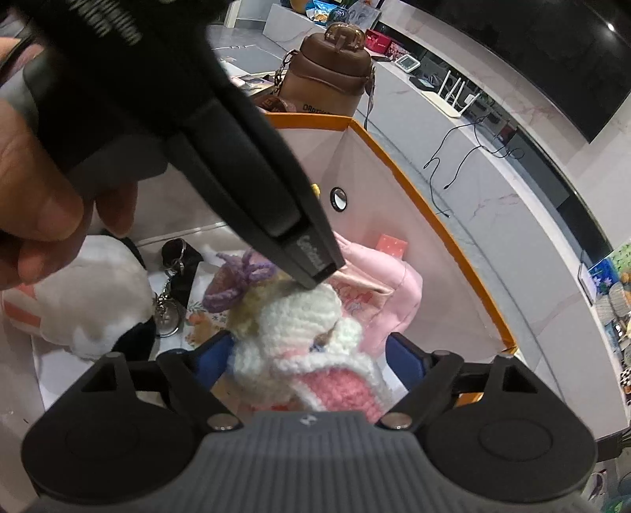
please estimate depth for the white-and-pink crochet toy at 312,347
11.0 centimeters
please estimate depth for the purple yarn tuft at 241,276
13.0 centimeters
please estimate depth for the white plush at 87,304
12.4 centimeters
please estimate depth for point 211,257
23.8 centimeters
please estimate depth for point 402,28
122.4 centimeters
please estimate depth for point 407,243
20.7 centimeters
